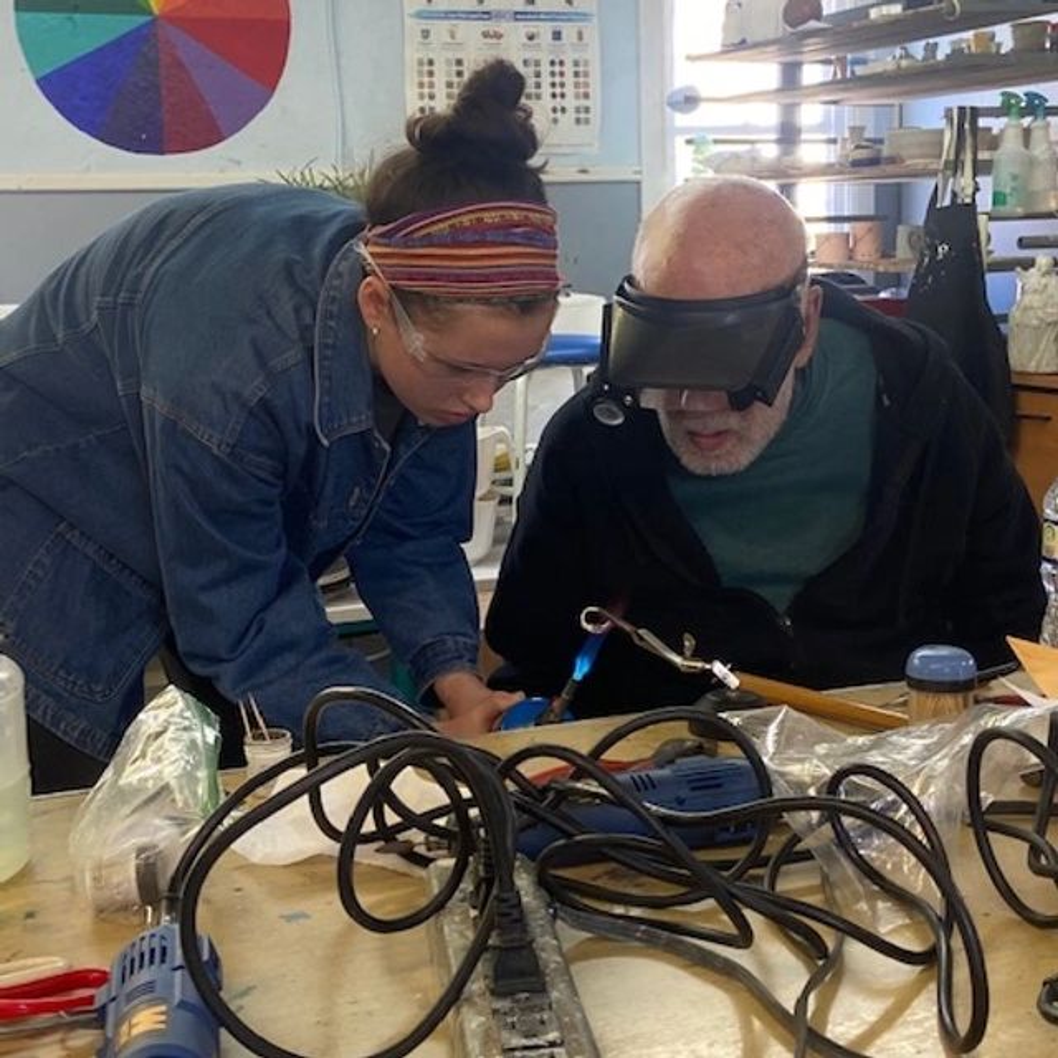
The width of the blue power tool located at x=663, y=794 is 0.06m.
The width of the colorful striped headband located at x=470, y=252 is 0.08m.
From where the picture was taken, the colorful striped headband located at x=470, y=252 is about 1.75m away.
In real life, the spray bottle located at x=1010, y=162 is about 0.21m long.
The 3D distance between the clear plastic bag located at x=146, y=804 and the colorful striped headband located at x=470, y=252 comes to 0.57m.
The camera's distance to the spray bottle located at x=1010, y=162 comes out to 3.47m.
